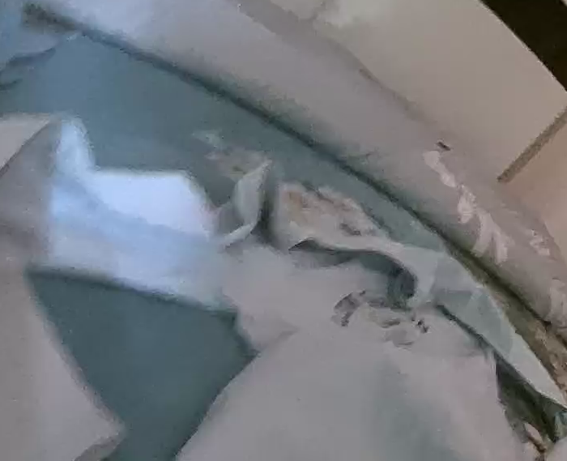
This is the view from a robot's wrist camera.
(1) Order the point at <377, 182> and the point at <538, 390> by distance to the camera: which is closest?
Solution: The point at <538, 390>
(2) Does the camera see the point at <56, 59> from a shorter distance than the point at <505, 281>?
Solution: Yes
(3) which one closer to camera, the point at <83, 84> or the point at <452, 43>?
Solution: The point at <83, 84>
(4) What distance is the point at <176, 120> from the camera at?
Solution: 47.7 cm
